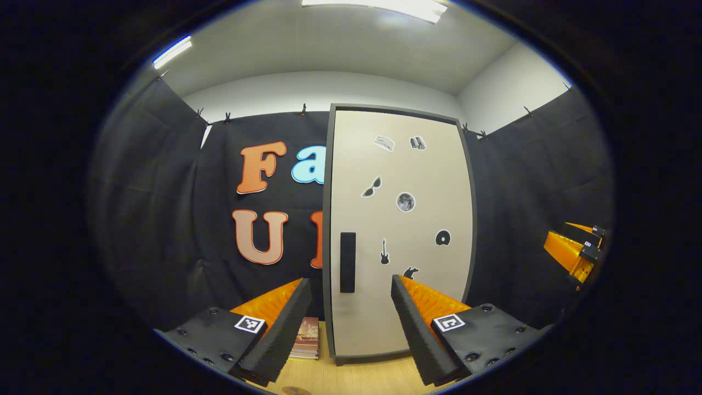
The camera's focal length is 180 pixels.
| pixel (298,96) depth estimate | 1.21 meters. |
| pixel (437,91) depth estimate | 1.50 meters. |
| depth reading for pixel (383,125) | 0.39 meters. |
